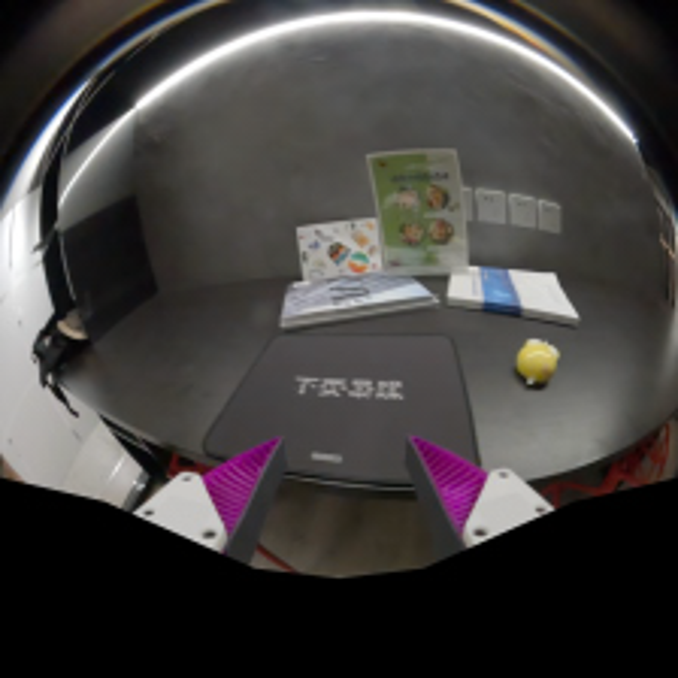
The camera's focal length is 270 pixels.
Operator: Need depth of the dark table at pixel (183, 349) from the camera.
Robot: about 46 centimeters
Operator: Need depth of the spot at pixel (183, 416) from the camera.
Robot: about 30 centimeters
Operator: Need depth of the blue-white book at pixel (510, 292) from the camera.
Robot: about 47 centimeters
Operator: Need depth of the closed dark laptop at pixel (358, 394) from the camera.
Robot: about 31 centimeters
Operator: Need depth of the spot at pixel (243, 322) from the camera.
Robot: about 53 centimeters
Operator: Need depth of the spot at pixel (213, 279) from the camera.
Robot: about 84 centimeters
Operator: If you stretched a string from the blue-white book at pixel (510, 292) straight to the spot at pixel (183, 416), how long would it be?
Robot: about 63 centimeters
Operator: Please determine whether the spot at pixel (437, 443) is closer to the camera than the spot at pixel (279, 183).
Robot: yes
